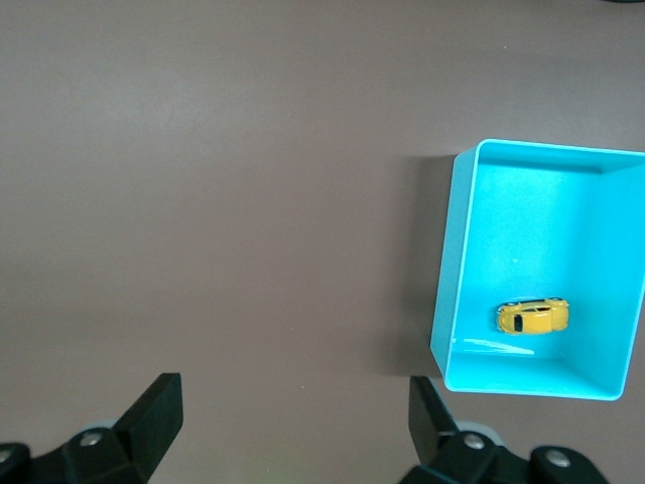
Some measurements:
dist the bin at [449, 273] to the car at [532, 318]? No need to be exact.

152 mm

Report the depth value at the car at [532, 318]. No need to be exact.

564 mm

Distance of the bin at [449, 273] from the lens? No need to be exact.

532 mm

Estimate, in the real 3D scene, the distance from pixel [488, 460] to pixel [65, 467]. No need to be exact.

107 mm

